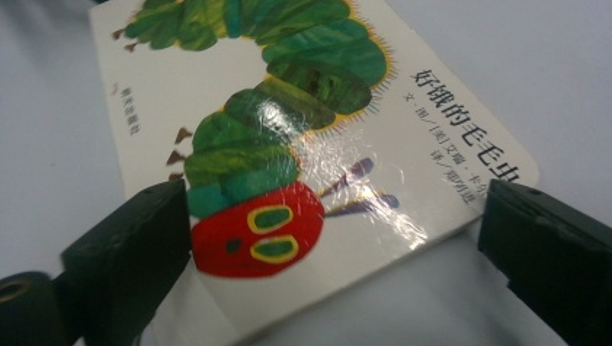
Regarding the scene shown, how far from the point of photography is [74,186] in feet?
0.437

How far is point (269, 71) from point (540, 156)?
105mm

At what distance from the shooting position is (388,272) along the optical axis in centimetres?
10.0

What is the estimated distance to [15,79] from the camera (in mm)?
170

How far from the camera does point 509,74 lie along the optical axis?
0.421 ft

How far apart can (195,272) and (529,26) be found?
167mm

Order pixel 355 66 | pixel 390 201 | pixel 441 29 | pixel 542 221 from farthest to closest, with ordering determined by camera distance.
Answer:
pixel 441 29
pixel 355 66
pixel 390 201
pixel 542 221

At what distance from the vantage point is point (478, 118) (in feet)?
0.323

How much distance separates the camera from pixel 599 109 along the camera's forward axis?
0.116m

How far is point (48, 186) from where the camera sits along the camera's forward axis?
0.135m

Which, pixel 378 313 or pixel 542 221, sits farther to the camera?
pixel 378 313

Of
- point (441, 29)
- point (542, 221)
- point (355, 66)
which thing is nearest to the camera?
point (542, 221)

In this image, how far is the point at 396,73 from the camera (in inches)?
4.46

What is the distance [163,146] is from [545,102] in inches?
5.75

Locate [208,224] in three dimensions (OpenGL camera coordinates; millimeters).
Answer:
(-30, -16, -97)

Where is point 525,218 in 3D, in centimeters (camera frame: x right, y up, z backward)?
(4.9, -1.0, -7.0)

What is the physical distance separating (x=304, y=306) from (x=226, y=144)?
0.059 meters

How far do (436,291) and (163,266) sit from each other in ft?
0.258

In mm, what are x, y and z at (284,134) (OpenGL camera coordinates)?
(-7, 13, -107)

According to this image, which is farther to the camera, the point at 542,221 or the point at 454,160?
the point at 454,160

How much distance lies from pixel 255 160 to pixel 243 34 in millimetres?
75

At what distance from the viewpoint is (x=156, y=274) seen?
0.239 feet

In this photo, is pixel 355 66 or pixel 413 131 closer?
pixel 413 131
